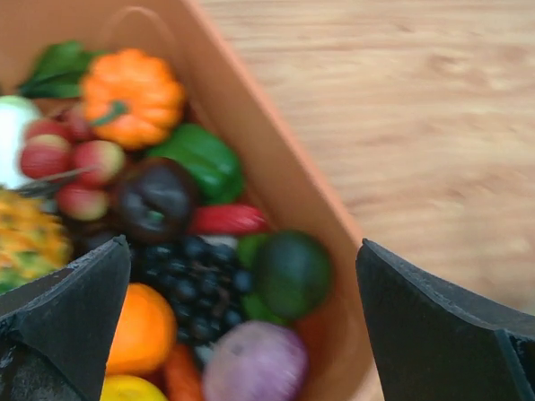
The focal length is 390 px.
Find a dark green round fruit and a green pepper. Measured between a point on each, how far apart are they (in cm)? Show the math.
Dark green round fruit: pixel (292, 261), depth ~ 24.5 cm
Green pepper: pixel (194, 147), depth ~ 33.0 cm
Gap in the image plane ~ 11.1 cm
Depth gap = 33.0 - 24.5 = 8.5 cm
Straight-line distance = sqrt(gap in the image plane**2 + depth gap**2) = sqrt(11.1**2 + 8.5**2) = 14.0 cm
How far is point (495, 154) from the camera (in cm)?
47.8
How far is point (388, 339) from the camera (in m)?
0.115
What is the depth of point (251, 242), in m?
0.316
